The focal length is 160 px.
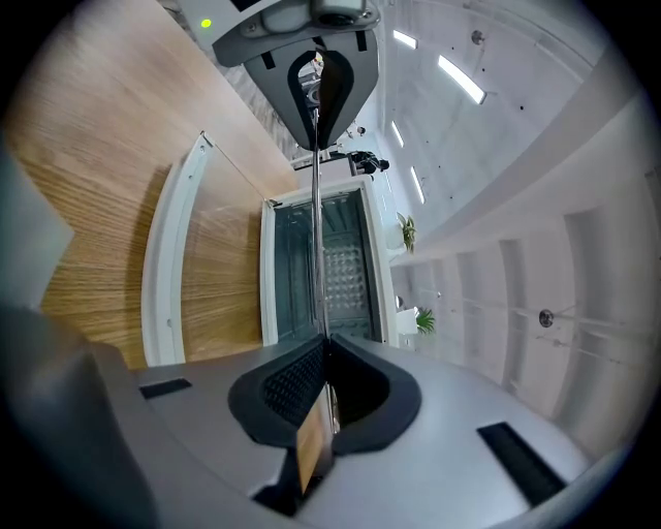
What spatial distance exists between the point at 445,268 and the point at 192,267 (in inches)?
190.51

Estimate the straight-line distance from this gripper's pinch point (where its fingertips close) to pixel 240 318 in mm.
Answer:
216

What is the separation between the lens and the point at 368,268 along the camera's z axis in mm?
317

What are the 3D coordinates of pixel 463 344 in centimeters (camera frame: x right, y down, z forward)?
(334.5, 216.7, 298.9)

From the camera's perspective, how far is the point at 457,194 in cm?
290.0

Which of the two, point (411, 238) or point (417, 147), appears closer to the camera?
point (411, 238)

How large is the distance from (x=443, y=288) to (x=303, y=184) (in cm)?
476.2

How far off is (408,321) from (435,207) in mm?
4849

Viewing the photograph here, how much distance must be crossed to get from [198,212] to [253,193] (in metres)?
0.162

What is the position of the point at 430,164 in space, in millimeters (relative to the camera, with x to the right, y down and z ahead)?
(2787, -2691, 3602)

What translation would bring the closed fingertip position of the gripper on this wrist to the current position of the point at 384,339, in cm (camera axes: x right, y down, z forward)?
(9.5, 8.0, 13.0)

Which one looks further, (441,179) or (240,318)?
(441,179)

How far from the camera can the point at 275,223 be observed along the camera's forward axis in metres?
0.352

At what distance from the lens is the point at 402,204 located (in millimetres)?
4485

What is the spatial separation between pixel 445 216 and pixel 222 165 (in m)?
4.696

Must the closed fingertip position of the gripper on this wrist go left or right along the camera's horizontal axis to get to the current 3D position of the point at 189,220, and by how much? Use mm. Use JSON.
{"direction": "left", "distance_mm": 195}

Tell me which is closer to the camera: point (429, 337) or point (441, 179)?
point (441, 179)

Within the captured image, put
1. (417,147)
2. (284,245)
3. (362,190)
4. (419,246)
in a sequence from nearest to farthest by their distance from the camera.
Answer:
(362,190) → (284,245) → (419,246) → (417,147)

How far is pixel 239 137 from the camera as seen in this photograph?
10.75 inches

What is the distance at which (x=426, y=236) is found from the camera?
7.971 ft

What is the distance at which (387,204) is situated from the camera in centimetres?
453.1

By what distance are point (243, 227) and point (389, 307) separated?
0.311 m

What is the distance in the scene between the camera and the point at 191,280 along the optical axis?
169 mm

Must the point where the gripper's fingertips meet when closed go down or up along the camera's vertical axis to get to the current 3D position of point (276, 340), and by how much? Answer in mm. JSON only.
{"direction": "down", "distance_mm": 109}

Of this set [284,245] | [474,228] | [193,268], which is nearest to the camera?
[193,268]

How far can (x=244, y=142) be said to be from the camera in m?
0.292

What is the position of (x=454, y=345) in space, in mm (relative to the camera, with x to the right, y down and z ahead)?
(3377, 2363, 3310)
